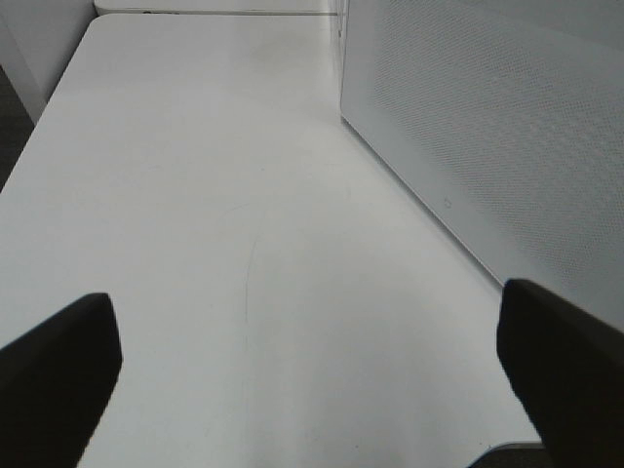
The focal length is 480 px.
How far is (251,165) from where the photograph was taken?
51.3 cm

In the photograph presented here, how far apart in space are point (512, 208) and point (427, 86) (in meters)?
0.123

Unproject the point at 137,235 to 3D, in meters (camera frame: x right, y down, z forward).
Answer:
(-0.161, 0.021, 0.452)

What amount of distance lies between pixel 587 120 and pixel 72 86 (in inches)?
22.53

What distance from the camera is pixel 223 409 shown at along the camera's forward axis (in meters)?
0.348

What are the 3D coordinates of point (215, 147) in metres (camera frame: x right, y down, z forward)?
(-0.104, -0.072, 0.532)

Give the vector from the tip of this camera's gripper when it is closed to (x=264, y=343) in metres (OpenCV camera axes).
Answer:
(-0.036, 0.072, 0.260)

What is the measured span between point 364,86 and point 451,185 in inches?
5.77

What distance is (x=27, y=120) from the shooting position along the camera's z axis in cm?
61.5

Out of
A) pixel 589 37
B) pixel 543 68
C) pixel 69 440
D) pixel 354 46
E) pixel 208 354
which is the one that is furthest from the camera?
pixel 354 46

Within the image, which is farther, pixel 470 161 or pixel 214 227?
pixel 214 227

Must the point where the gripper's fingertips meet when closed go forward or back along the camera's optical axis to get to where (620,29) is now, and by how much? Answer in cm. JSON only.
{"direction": "forward", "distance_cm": 12.7}

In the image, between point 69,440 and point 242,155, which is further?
point 242,155

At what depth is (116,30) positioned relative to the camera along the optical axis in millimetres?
695

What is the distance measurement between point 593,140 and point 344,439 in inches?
9.81

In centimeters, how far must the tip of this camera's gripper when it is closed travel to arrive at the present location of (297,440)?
24.8

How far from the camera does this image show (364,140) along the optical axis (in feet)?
1.770

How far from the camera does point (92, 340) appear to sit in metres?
0.107

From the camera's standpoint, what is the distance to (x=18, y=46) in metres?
0.549

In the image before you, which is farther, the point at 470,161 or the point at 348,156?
the point at 348,156

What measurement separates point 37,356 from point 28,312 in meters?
0.364

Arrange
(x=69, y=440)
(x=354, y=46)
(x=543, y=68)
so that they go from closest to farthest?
(x=69, y=440) < (x=543, y=68) < (x=354, y=46)

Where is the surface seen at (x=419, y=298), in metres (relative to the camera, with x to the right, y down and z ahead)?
(0.093, 0.073, 0.407)

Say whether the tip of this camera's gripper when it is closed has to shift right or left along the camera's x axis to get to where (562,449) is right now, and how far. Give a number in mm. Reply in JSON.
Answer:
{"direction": "right", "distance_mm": 51}

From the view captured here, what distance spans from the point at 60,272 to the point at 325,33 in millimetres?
468

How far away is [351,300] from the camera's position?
0.406m

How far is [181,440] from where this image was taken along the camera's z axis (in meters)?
0.335
